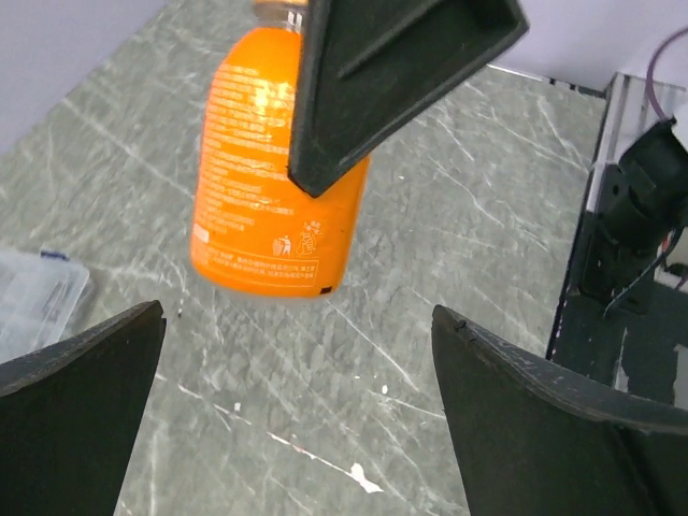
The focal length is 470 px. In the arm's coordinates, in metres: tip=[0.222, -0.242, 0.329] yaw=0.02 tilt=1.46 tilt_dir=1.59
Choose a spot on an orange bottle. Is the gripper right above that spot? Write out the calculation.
Orange bottle: at (270, 241)
Going straight down, the gripper lands at: (319, 472)
Offset right in the image ≈ -0.009 m
Offset up in the image ≈ 0.024 m
Image right, in the arm's axes = (cos(yaw), sin(yaw)) = (cos(0.02), sin(0.02)) = (1.000, 0.020)
Image up, in the arm's axes = (-sin(yaw), cos(yaw)) = (-0.020, 1.000)
Move = offset right × image right + offset up × image up = -0.009 × (1.000, 0.020) + 0.024 × (-0.020, 1.000) = (-0.009, 0.024) m
New position = tip + move = (0.222, -0.242) + (-0.009, 0.024) = (0.213, -0.218) m
Distance to move = √((-0.009)² + 0.024²) = 0.026 m
Lined up (within 0.02 m)? 0.026 ≥ 0.02, so no
